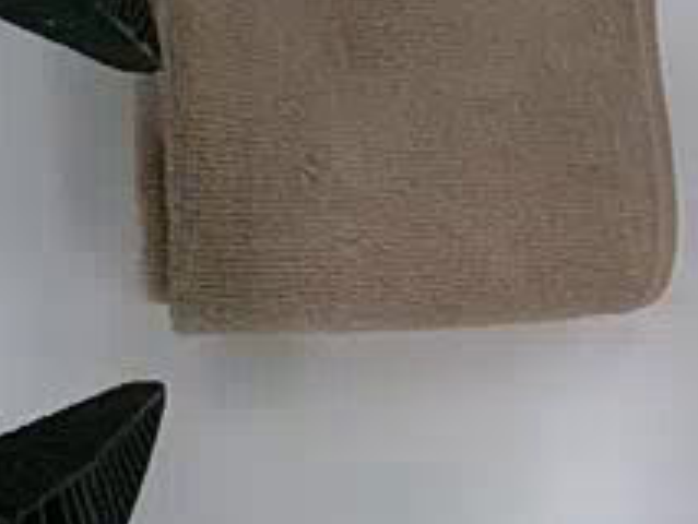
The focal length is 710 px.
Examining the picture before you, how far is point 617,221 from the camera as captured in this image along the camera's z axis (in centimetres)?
25.0

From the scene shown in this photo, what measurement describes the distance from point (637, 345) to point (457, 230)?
0.111 metres

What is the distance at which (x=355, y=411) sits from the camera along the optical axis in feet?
0.882

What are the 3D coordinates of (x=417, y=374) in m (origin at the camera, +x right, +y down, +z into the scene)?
(0.027, 0.043, 0.274)

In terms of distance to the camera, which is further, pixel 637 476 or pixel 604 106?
pixel 637 476

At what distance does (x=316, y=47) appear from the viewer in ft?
0.762

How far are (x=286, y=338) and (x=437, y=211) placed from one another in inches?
2.81

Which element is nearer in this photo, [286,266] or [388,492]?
[286,266]

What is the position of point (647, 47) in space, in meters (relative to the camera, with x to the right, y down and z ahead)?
(0.113, -0.081, 0.254)

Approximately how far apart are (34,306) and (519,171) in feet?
0.546

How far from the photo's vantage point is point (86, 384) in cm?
24.7

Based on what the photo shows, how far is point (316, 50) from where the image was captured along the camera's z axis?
232 millimetres

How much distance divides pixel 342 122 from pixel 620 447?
0.599 ft

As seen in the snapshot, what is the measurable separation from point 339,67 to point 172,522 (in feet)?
0.540

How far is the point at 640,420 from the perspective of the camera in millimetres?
298

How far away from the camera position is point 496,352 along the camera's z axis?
280 millimetres

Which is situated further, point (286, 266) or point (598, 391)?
point (598, 391)

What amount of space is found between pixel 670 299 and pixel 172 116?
216 mm

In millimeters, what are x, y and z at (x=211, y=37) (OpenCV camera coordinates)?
(-42, -70, 224)

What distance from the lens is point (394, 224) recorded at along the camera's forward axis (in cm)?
23.7

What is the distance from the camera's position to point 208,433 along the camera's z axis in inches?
10.11
